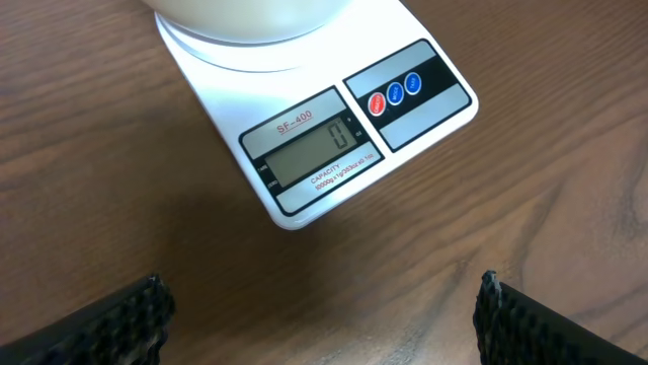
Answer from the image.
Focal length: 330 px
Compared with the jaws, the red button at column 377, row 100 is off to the right.
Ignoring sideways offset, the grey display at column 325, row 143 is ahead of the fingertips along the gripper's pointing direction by 11 cm.
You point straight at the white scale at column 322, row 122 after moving 0 cm to the left and 2 cm up.
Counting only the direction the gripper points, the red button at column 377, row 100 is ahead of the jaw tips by 13 cm.
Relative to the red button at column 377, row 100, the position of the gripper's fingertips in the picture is lower.
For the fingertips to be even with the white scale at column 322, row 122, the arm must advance 12 cm.
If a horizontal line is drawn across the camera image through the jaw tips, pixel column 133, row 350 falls below it.
